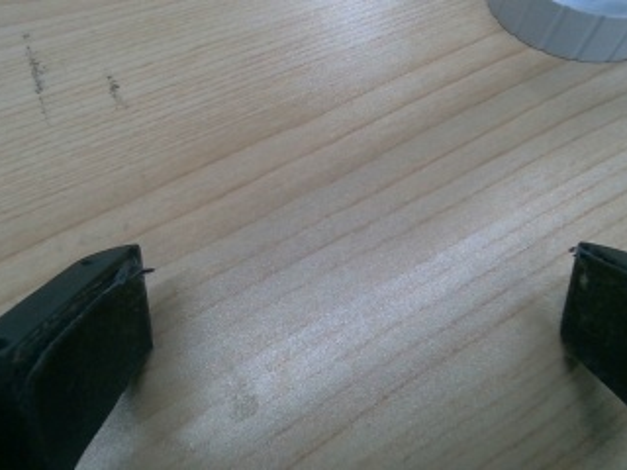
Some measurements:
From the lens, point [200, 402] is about 3.5 in away.
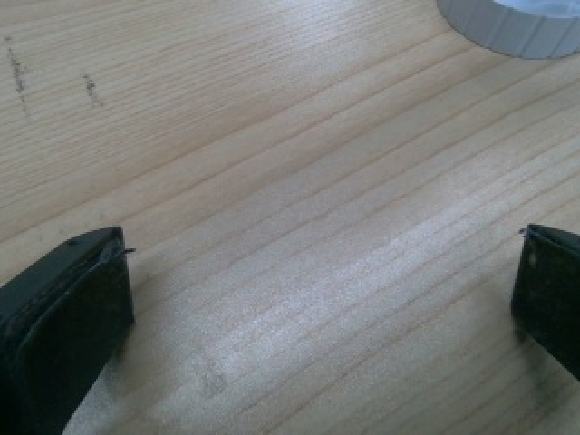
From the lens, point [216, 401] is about 3.4 in away.
